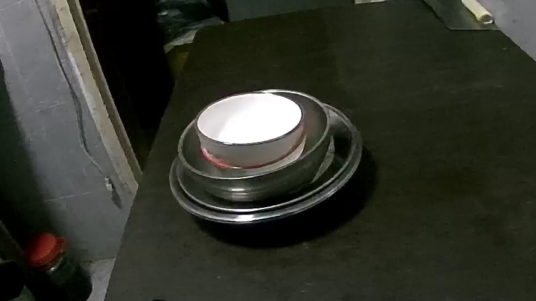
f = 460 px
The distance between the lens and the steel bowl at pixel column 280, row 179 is 32.1 centimeters.
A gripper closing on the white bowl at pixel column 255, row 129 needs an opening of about 7.7 centimeters.
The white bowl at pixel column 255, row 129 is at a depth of 33.2 centimeters.
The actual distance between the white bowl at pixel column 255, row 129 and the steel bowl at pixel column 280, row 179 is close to 4.3 centimeters.
